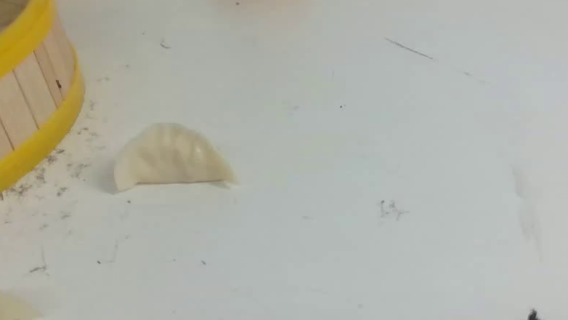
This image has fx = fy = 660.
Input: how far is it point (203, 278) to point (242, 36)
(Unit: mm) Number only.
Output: 222
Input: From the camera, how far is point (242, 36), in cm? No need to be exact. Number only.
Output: 47
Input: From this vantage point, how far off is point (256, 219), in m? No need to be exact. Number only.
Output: 0.32
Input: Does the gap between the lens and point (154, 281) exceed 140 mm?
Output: Yes.
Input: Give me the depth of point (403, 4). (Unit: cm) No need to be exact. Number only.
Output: 48
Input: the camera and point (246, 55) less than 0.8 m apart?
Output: Yes.
